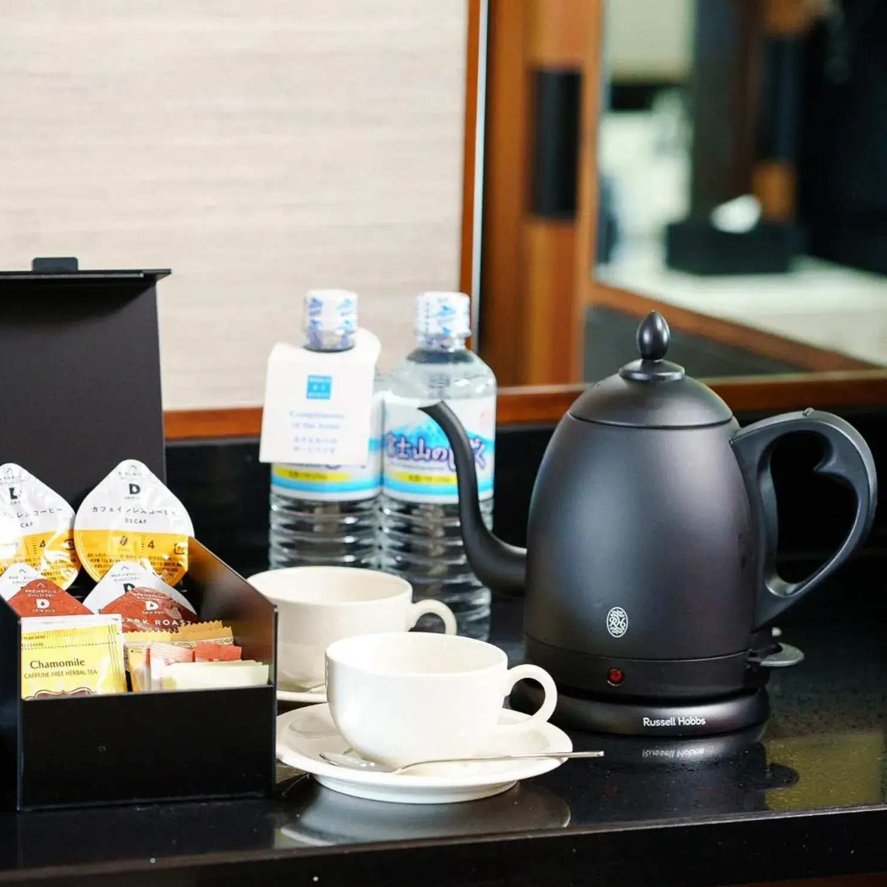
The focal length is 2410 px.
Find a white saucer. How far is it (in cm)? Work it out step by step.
Pixel: (421, 779)
Edges: (280, 755), (560, 765)
Size in the image = √((560 − 280)² + (765 − 755)²) = 280 px
Actual size ≈ 14.1 cm
Depth = focal length × actual size / size in the image = 2410 × 14.1 / 280 = 121.4 cm
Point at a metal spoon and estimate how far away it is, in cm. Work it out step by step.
Pixel: (384, 768)
Edges: (323, 758), (601, 754)
Size in the image = √((601 − 323)² + (758 − 754)²) = 278 px
Actual size ≈ 14.1 cm
Depth = focal length × actual size / size in the image = 2410 × 14.1 / 278 = 122.2 cm
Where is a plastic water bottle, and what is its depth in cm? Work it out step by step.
Pixel: (432, 458)
Edges: (439, 292), (461, 628)
Size in the image = √((461 − 439)² + (628 − 292)²) = 337 px
Actual size ≈ 21.5 cm
Depth = focal length × actual size / size in the image = 2410 × 21.5 / 337 = 153.8 cm
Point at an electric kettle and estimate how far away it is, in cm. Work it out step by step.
Pixel: (654, 546)
Edges: (622, 728), (666, 323)
Size in the image = √((666 − 622)² + (728 − 323)²) = 407 px
Actual size ≈ 21.9 cm
Depth = focal length × actual size / size in the image = 2410 × 21.9 / 407 = 129.7 cm
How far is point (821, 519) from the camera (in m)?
1.676
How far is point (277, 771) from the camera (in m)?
1.246
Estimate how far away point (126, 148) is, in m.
1.546
